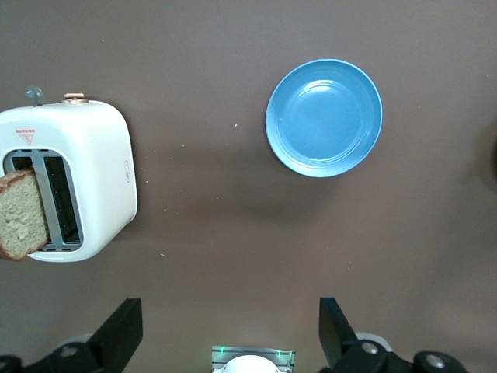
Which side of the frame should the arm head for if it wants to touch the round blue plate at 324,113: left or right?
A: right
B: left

A

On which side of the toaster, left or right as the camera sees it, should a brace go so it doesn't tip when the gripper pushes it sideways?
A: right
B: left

B

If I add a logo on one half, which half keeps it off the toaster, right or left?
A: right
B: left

A

